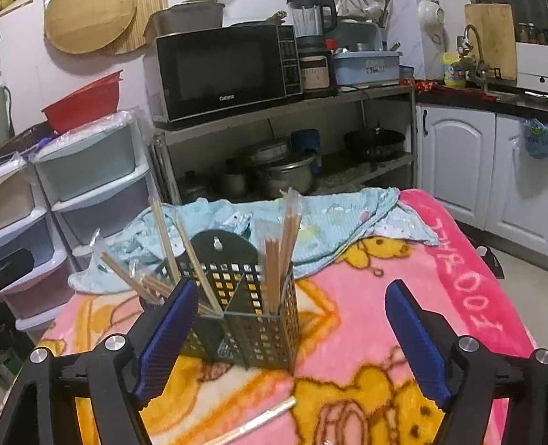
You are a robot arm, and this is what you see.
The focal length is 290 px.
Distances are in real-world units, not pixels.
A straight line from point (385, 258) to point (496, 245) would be 112.6 centimeters long.
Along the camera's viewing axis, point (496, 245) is 114.6 centimeters out.
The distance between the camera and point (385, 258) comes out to 48.0 centimeters.
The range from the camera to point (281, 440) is 24.5 centimeters.
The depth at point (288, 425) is 26.1 centimeters.
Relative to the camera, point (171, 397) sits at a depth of 30.6 centimeters.
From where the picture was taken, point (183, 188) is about 109.5 centimeters away.
